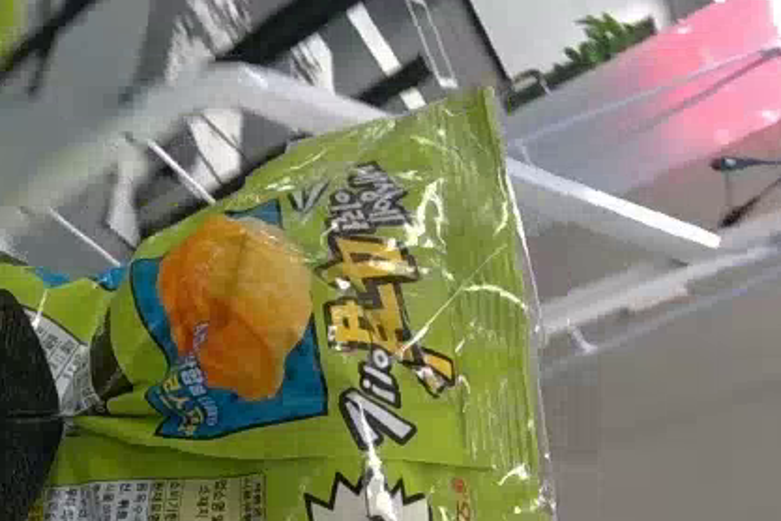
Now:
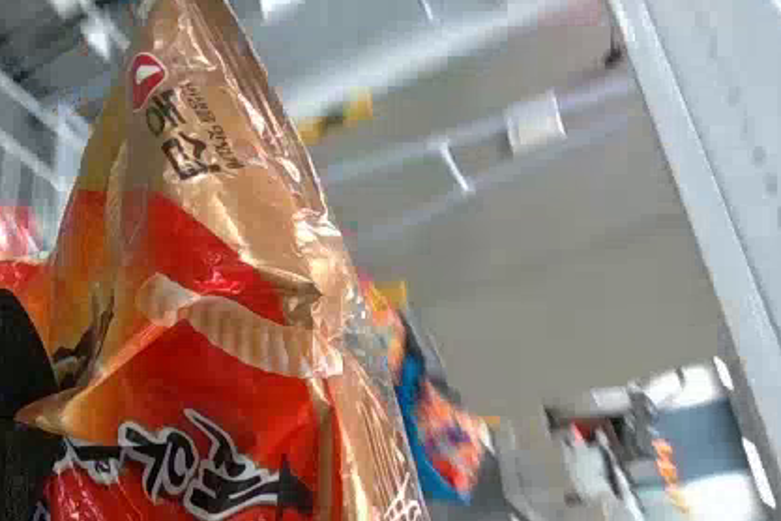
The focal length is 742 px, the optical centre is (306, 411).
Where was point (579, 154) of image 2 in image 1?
[708, 311]
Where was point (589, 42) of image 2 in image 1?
[703, 205]
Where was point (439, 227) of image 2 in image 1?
[560, 387]
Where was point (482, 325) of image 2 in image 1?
[609, 483]
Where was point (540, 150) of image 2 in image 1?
[663, 310]
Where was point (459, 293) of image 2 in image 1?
[585, 452]
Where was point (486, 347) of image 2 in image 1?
[613, 505]
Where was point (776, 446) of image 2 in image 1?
out of view
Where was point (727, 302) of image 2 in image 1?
out of view
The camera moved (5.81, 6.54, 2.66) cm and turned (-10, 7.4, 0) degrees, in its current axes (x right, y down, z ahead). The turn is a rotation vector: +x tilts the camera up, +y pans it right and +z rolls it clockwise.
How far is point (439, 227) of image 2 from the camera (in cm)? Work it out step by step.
In image 1: (560, 387)
Lens distortion: small
Without the rotation = (560, 387) rotated by (10, -7.4, 0) degrees = (461, 258)
Disparity in y = 258 - 227 = 31 px
Pixels from centre = 258 - 411 = -153 px
Depth = (focal length · move down - pixels from centre · move ahead) / disparity = (742 · 6.54 - (-153) · 2.66) / 31 = (4852.68 - (-406.98)) / 31 = 5259.66 / 31 = 169.7 cm
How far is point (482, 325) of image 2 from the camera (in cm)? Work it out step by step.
In image 1: (609, 483)
Lens distortion: small
Without the rotation = (609, 483) rotated by (10, -7.4, 0) degrees = (502, 353)
Disparity in y = 353 - 325 = 28 px
Pixels from centre = 353 - 411 = -58 px
Depth = (focal length · move down - pixels from centre · move ahead) / disparity = (742 · 6.54 - (-58) · 2.66) / 28 = (4852.68 - (-154.28)) / 28 = 5006.96 / 28 = 178.8 cm
